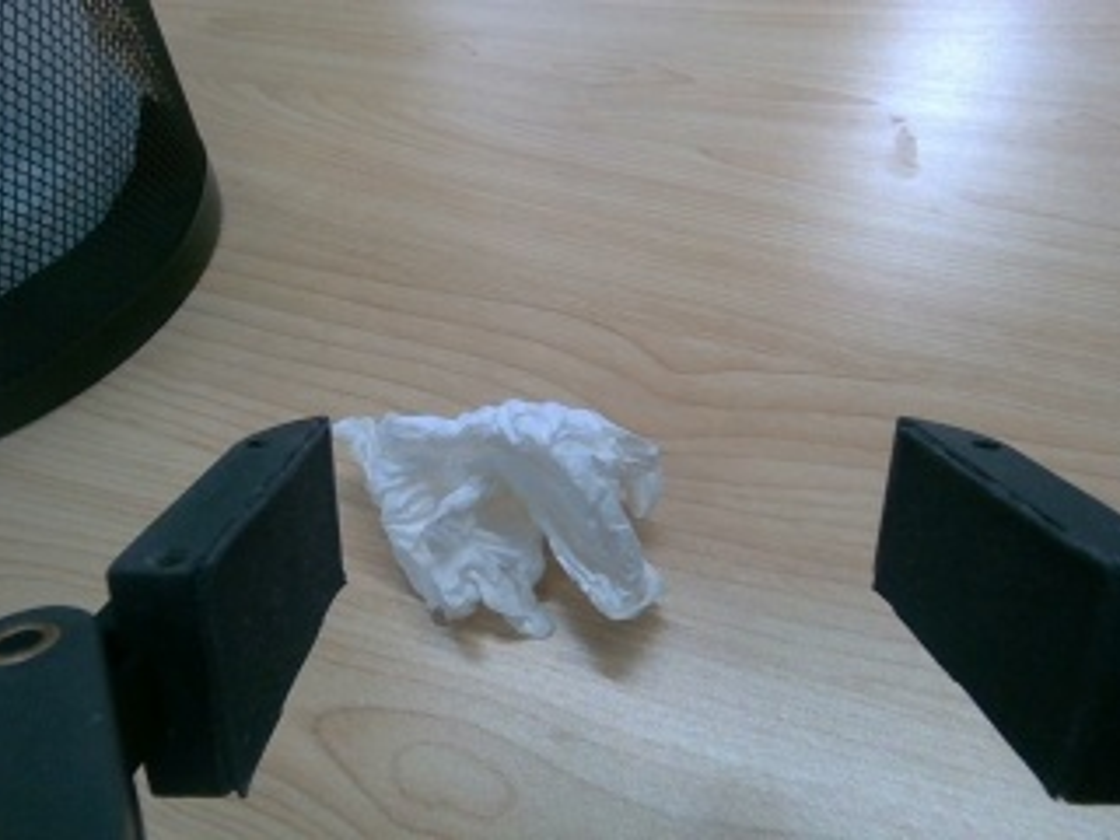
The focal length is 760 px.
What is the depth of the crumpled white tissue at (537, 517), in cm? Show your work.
True size ≈ 5.9 cm
Opposite edges: (387, 534), (652, 505)
Size in pixels = sqrt((652 - 387)^2 + (534 - 505)^2) = 267 px
Depth = focal length * true size / size in pixels = 760 * 5.9 / 267 = 16.8 cm
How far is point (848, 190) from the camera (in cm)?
26.0
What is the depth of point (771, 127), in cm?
28.7
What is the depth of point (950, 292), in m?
0.225
